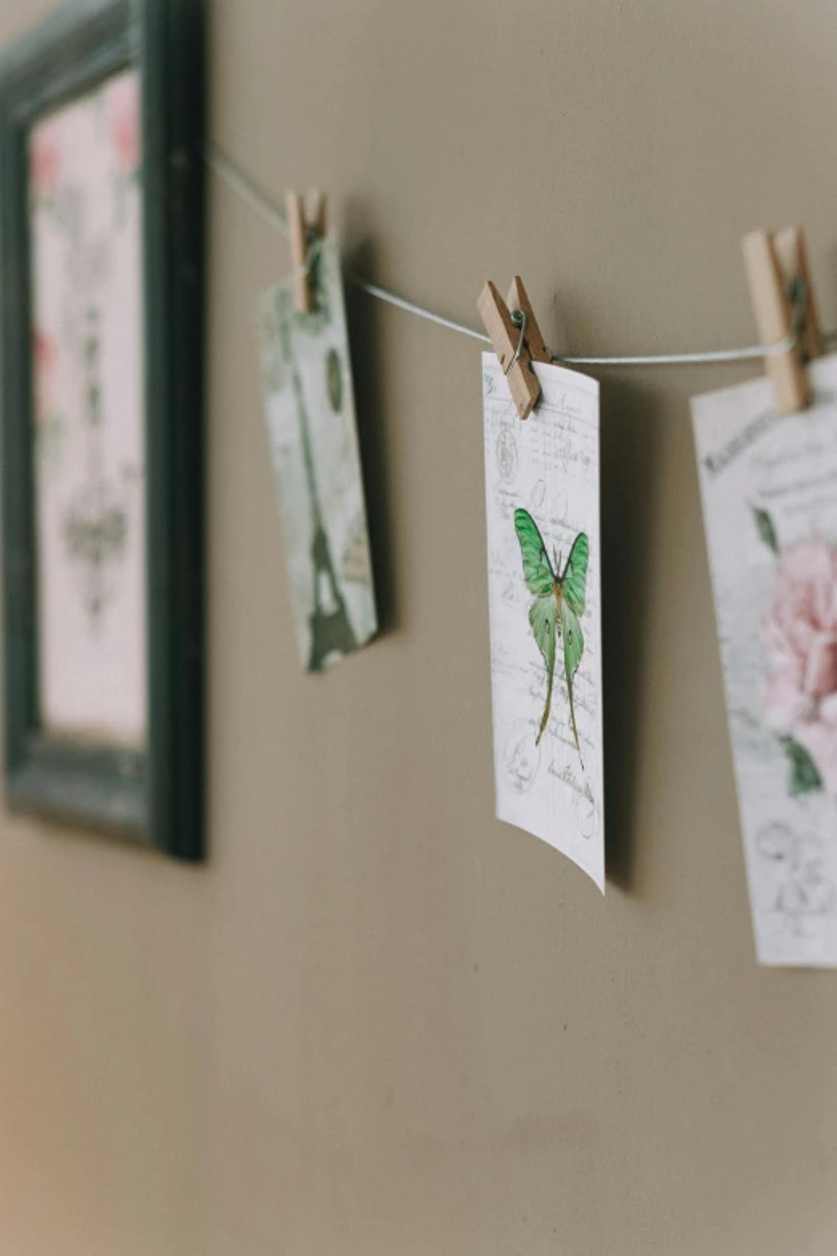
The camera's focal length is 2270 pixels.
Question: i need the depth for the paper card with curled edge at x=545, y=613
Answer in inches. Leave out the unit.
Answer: 25.3

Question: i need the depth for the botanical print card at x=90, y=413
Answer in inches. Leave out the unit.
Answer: 37.0

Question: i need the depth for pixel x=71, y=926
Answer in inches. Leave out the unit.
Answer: 37.9

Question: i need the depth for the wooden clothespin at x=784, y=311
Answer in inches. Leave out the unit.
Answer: 21.9

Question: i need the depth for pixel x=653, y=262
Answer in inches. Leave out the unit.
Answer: 24.4

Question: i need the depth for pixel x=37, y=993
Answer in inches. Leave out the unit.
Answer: 39.2

